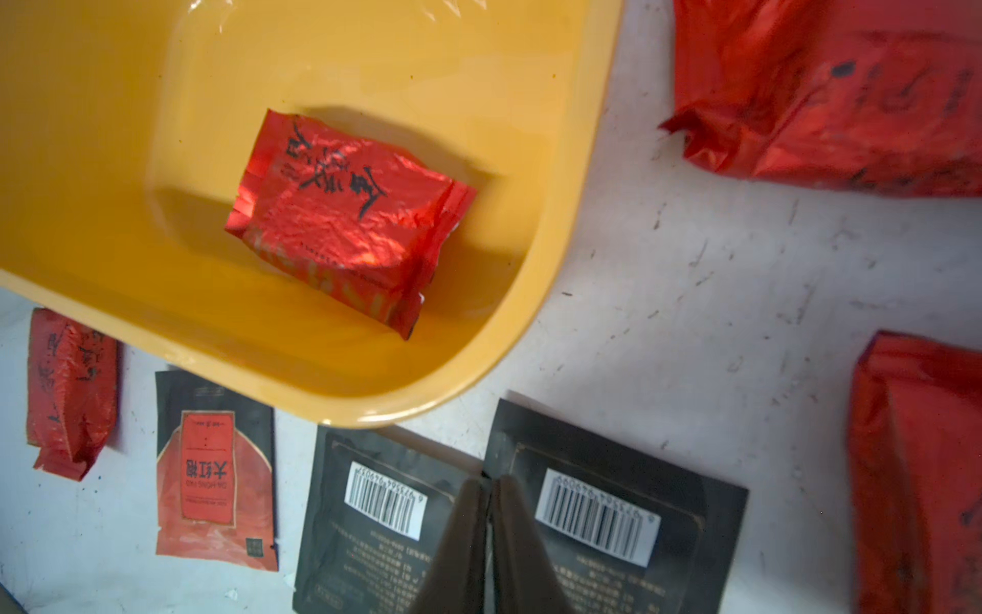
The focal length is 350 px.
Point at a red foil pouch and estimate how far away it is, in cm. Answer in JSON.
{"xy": [346, 214], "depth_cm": 11.8}
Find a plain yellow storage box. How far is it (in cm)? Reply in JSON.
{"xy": [141, 86], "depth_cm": 17.3}
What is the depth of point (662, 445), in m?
0.110
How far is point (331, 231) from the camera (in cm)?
11.9
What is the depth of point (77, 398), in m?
0.186
